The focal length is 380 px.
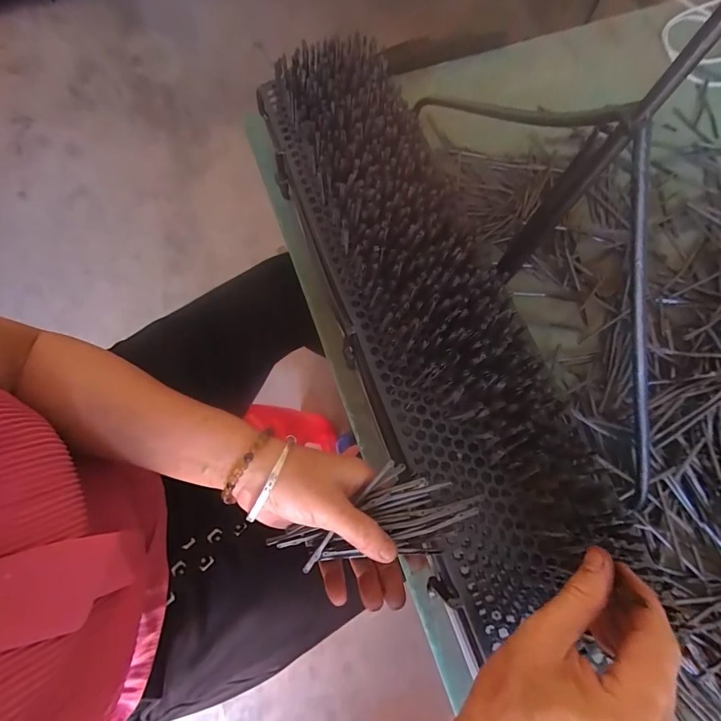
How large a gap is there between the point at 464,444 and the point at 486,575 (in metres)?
0.091

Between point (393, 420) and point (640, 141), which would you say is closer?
point (640, 141)

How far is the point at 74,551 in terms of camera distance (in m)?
0.223

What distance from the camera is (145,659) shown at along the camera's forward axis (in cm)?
30.4

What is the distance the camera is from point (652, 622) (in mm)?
182

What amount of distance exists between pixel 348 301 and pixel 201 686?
37.4cm

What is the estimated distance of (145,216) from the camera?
1102 mm

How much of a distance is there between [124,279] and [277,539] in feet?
3.674

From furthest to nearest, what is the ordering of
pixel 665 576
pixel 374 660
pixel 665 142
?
1. pixel 374 660
2. pixel 665 142
3. pixel 665 576

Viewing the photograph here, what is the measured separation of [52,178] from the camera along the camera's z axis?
1.218m

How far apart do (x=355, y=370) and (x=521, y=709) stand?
0.276 meters

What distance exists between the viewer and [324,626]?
1.286ft

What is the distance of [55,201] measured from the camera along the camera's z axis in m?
1.199

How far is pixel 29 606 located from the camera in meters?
0.194

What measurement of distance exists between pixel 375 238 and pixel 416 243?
3.5cm

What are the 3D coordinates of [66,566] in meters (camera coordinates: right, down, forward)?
(-0.167, 0.117, 0.216)

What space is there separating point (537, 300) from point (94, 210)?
4.182ft

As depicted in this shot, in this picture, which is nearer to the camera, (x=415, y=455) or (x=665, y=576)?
(x=415, y=455)

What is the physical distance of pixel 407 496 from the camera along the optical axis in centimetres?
27.5

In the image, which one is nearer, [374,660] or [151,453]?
[151,453]

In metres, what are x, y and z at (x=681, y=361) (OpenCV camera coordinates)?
(0.341, 0.001, 0.404)

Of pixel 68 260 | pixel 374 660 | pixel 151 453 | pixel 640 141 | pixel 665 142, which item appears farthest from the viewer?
pixel 68 260

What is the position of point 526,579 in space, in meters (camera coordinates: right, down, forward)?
(0.117, 0.154, 0.268)
